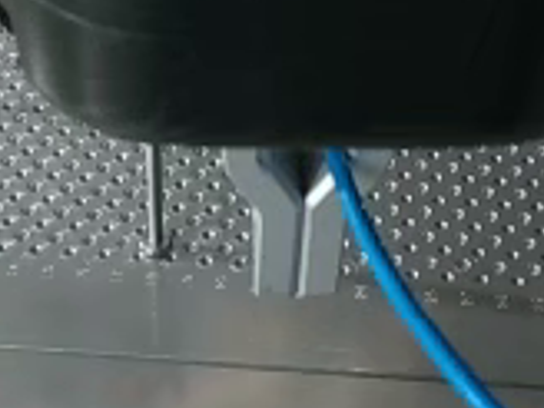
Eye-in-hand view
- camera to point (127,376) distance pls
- 0.529 m.
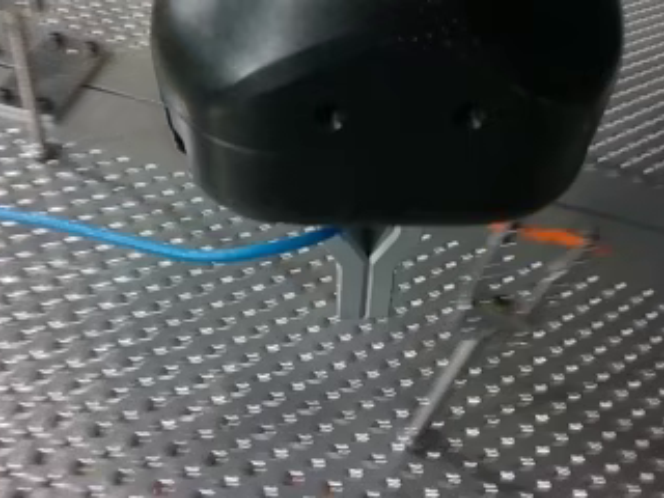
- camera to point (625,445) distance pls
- 0.364 m.
